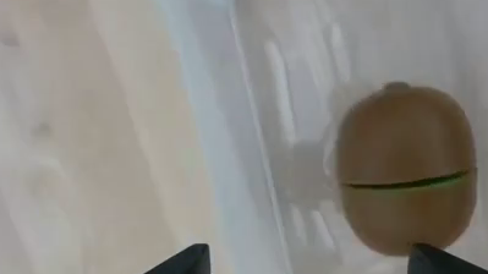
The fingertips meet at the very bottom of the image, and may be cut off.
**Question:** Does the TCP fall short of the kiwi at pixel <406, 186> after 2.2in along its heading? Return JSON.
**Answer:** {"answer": false}

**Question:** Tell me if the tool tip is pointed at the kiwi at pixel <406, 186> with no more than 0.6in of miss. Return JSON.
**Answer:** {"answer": false}

